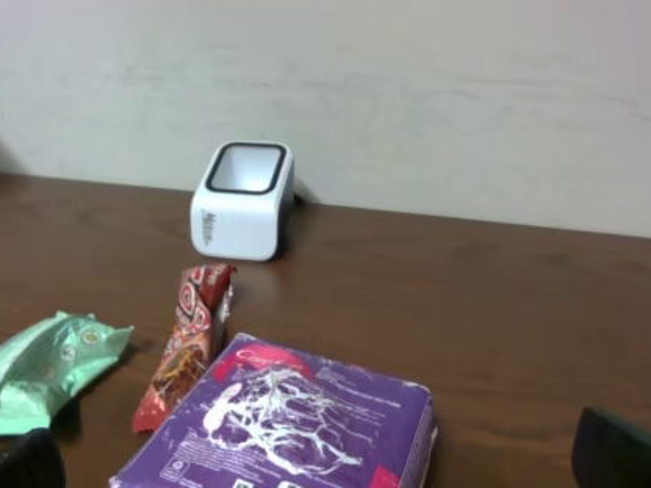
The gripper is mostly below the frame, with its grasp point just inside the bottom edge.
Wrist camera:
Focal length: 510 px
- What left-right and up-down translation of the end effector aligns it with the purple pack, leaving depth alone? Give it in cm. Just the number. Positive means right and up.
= -1.4, -9.7
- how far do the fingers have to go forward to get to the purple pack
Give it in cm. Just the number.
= 9.2
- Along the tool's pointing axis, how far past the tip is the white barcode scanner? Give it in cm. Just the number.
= 38.1
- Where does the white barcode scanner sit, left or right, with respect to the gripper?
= left
